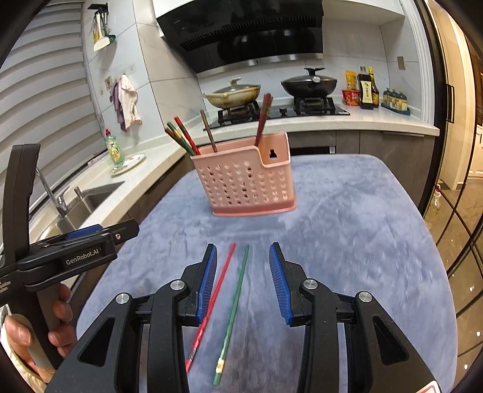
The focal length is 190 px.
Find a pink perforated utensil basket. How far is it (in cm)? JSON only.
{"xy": [245, 179], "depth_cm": 34.3}
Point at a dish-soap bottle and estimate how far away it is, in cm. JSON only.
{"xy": [116, 154], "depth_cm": 87.0}
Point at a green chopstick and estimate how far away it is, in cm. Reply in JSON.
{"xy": [173, 128], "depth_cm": 31.2}
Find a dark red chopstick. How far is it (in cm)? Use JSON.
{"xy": [195, 341], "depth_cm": 19.4}
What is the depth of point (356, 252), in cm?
24.8
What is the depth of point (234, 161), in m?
0.324
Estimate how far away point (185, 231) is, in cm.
39.8
